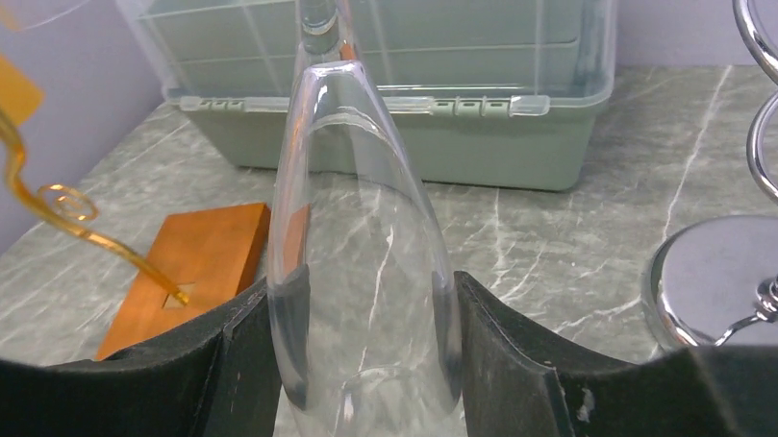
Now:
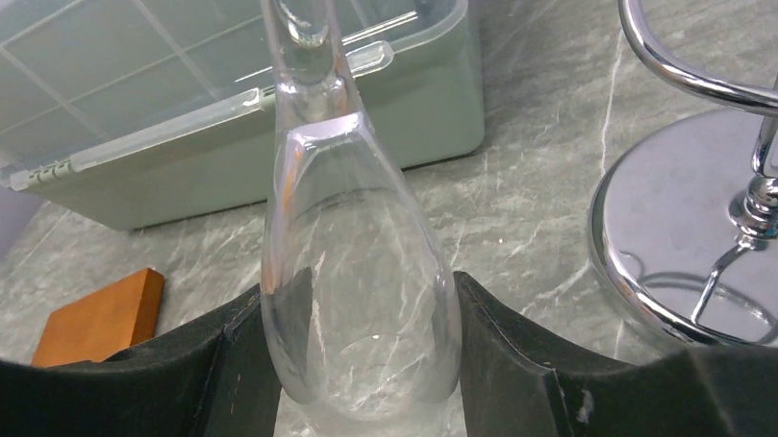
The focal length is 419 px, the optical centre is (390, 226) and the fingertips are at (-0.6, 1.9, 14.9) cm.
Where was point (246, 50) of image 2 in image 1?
[432, 66]
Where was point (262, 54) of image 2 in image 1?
[446, 74]
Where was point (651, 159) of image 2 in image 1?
[708, 237]
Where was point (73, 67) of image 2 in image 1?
[291, 35]
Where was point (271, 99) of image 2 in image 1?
[443, 108]
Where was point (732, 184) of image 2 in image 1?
[764, 272]
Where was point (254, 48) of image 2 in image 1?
[438, 67]
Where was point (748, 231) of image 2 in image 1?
[768, 306]
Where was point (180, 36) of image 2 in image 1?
[390, 41]
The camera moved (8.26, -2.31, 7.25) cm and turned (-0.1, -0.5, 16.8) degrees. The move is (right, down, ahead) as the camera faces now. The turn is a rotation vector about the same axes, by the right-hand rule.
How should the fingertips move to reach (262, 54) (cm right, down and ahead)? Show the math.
Match in image 1: (446, 74)
Lens distortion: small
With the camera's turn undone = (446, 74) rotated by (0.1, 0.5, -16.8) degrees = (403, 63)
Shift in x = 403 - 262 = 141 px
Pixels from centre = 403 - 390 = 13 px
Depth = (focal length × move right - pixels from centre × move ahead) / shift = (419 × 8.26 - 13 × 7.25) / 141 = (3460.94 - 94.25) / 141 = 3366.69 / 141 = 23.9 cm
Right of the camera = (x - centre x) × depth / focal length = (262 - 390) × 23.9 / 419 = -7.3 cm
Down from the camera = (y - centre y) × depth / focal length = (54 - 226) × 23.9 / 419 = -9.8 cm
Offset = (right, down, depth) - fingertips = (-7.3, -9.8, 23.9) - (-0.6, 1.9, 14.9) = (-6.7, -11.7, 9.0) cm
Between the fingers? no
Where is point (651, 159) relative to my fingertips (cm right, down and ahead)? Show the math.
Match in image 1: (708, 237)
Lens distortion: small
With the camera's turn undone = (708, 237) rotated by (0.1, 0.5, -16.8) degrees = (703, 143)
Shift in x = 703 - 651 = 52 px
Pixels from centre = 703 - 390 = 313 px
Depth = (focal length × move right - pixels from centre × move ahead) / shift = (419 × 8.26 - 313 × 7.25) / 52 = (3460.94 - 2269.25) / 52 = 1191.69 / 52 = 22.9 cm
Right of the camera ≈ 14.5 cm
Down from the camera ≈ -3.7 cm
Offset = (right, down, depth) - fingertips = (14.5, -3.7, 22.9) - (-0.6, 1.9, 14.9) = (15.1, -5.6, 8.0) cm
Between the fingers? no
